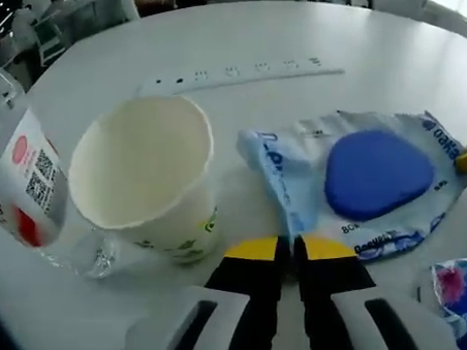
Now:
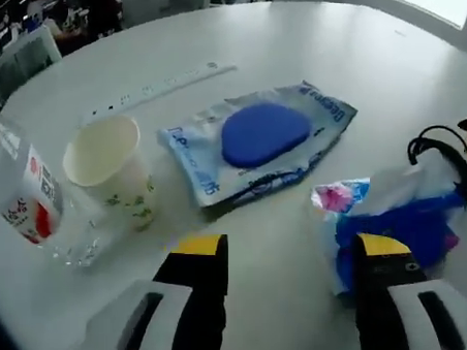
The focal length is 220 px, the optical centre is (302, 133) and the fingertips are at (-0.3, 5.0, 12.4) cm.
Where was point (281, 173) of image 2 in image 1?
[396, 237]
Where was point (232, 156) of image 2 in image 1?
[339, 198]
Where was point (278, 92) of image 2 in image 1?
[399, 120]
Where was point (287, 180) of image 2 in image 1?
[403, 247]
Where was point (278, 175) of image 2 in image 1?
[392, 238]
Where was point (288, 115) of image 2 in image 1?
[411, 154]
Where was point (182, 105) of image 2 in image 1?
[276, 103]
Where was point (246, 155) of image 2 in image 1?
[356, 201]
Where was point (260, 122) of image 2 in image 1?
[378, 156]
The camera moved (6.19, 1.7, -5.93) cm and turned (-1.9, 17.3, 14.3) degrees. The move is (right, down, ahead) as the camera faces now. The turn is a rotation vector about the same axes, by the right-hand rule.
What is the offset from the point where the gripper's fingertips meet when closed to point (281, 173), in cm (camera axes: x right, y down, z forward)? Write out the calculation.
Same point in image 1: (396, 237)
Lens distortion: too large to triangulate
Estimated depth ≈ 21.2 cm
Right of the camera = (x - centre x) * depth / focal length = (281 - 302) * 21.2 / 220 = -2.0 cm
Down from the camera = (y - centre y) * depth / focal length = (173 - 133) * 21.2 / 220 = 3.9 cm
From the fingertips = (right, down, depth) - fingertips = (-2.0, 3.9, 21.2) - (-0.3, 5.0, 12.4) = (-1.7, -1.1, 8.8) cm
Between the fingers? no
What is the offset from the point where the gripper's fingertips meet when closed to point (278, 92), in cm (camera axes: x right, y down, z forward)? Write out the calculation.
Same point in image 1: (399, 120)
Lens distortion: too large to triangulate
Estimated depth ≈ 31.2 cm
Right of the camera = (x - centre x) * depth / focal length = (278 - 302) * 31.2 / 220 = -3.4 cm
Down from the camera = (y - centre y) * depth / focal length = (92 - 133) * 31.2 / 220 = -5.8 cm
From the fingertips = (right, down, depth) - fingertips = (-3.4, -5.8, 31.2) - (-0.3, 5.0, 12.4) = (-3.1, -10.8, 18.8) cm
Between the fingers? no
